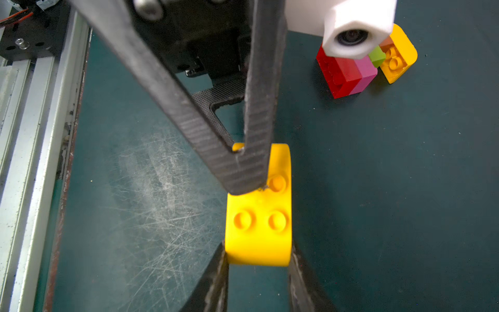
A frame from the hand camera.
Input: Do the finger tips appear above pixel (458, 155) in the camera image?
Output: No
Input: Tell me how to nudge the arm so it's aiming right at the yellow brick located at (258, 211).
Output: Right: 0.3 centimeters / up: 2.3 centimeters
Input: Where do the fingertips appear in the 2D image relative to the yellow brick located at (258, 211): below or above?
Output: Below
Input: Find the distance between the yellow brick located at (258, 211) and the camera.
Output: About 8.9 centimeters
